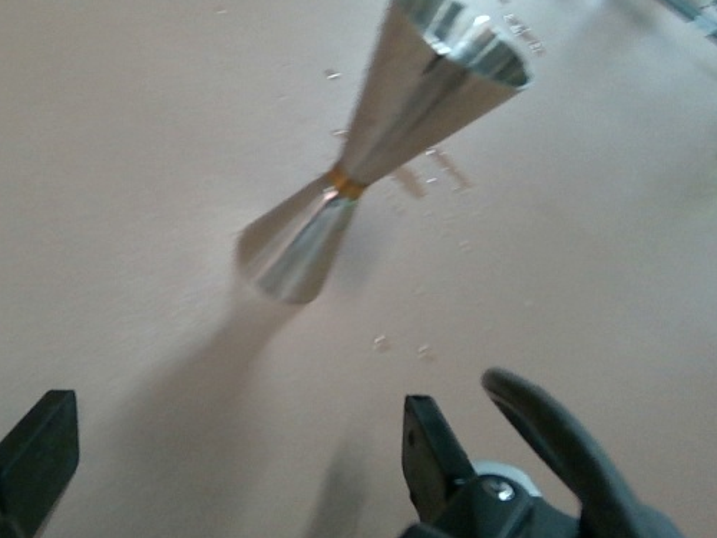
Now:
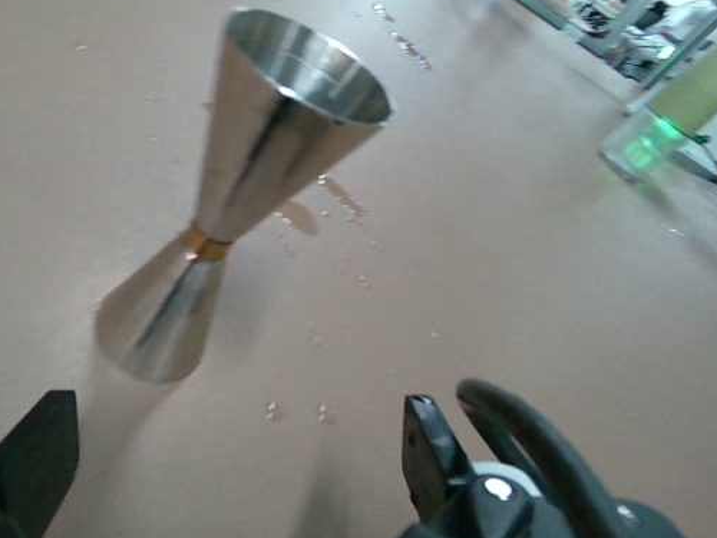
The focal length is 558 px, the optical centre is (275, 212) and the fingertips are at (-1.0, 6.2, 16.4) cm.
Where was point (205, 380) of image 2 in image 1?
[323, 309]
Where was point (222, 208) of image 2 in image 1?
[369, 152]
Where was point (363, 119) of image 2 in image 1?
[506, 82]
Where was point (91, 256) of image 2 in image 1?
[232, 192]
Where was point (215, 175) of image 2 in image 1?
[366, 122]
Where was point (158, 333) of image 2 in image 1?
[293, 258]
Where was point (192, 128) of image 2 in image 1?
[317, 91]
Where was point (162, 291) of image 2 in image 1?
[300, 223]
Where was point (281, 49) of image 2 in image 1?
[434, 20]
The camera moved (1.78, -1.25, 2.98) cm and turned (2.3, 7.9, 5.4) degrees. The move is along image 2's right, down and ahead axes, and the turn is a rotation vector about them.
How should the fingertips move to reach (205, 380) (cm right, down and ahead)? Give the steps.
Match in image 1: (323, 309)
Lens distortion: small
With the camera's turn undone = (323, 309) rotated by (-2.3, -7.9, -5.4) degrees = (256, 331)
Disparity in x = 256 − 205 = 51 px
Pixels from centre = 256 − 275 = -19 px
Depth = (focal length × move right − pixels from centre × move ahead) ÷ disparity = (558 × 1.78 − (-19) × 2.98) ÷ 51 = (993.24 − (-56.62)) ÷ 51 = 1049.86 ÷ 51 = 20.6 cm
Right of the camera = (x − centre x) × depth ÷ focal length = (205 − 275) × 20.6 ÷ 558 = -2.6 cm
Down from the camera = (y − centre y) × depth ÷ focal length = (380 − 212) × 20.6 ÷ 558 = 6.2 cm
Offset = (right, down, depth) − fingertips = (-2.6, 6.2, 20.6) − (-1.0, 6.2, 16.4) = (-1.6, 0.0, 4.2) cm
If I closed now, would that point be between the fingertips? no
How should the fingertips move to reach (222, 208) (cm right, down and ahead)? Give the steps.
Match in image 1: (369, 152)
Lens distortion: small
With the camera's turn undone = (369, 152) rotated by (-2.3, -7.9, -5.4) degrees = (286, 170)
Disparity in x = 286 − 222 = 64 px
Pixels from centre = 286 − 275 = 11 px
Depth = (focal length × move right − pixels from centre × move ahead) ÷ disparity = (558 × 1.78 − 11 × 2.98) ÷ 64 = (993.24 − 32.78) ÷ 64 = 960.46 ÷ 64 = 15.0 cm
Right of the camera = (x − centre x) × depth ÷ focal length = (222 − 275) × 15.0 ÷ 558 = -1.4 cm
Down from the camera = (y − centre y) × depth ÷ focal length = (208 − 212) × 15.0 ÷ 558 = -0.1 cm
Offset = (right, down, depth) − fingertips = (-1.4, -0.1, 15.0) − (-1.0, 6.2, 16.4) = (-0.4, -6.3, -1.4) cm
If I closed now, would that point be between the fingertips? no
